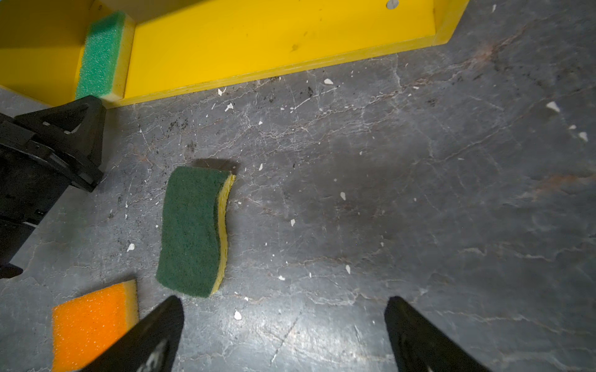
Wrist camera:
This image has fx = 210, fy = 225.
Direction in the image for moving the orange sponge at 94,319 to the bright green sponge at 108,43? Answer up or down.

Up

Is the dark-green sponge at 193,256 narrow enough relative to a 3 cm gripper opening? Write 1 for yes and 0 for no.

0

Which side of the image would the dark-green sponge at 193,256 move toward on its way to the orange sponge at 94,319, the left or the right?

Left

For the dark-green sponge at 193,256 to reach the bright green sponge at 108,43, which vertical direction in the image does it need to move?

Up

